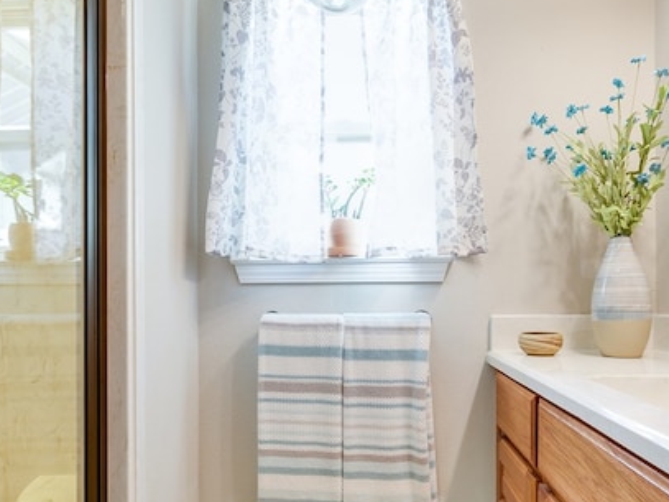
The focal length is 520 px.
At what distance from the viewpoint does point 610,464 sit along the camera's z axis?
71 cm

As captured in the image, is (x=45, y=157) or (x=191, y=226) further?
(x=191, y=226)

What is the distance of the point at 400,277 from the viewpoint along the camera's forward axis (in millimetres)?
1616

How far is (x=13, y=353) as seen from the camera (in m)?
1.02

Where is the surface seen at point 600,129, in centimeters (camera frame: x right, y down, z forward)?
(84, -38, 162)

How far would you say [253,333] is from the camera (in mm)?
1667

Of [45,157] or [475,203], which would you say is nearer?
[45,157]

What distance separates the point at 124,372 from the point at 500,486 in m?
1.07

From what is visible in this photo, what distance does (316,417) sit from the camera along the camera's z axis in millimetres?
1518

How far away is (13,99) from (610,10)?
1.67m

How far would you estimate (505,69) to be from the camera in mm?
1665

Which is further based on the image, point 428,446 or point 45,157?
point 428,446

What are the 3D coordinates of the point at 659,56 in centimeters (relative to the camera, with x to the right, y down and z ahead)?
(102, -60, 161)

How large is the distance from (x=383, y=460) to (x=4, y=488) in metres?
0.94

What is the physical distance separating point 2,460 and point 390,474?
3.18 ft

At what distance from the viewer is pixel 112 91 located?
127cm

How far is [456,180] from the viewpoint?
1522 mm

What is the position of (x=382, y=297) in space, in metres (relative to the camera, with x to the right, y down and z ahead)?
(0.15, 0.15, 1.63)

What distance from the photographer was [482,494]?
156 cm

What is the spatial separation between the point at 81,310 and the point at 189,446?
0.61 m

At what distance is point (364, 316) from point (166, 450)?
0.66m
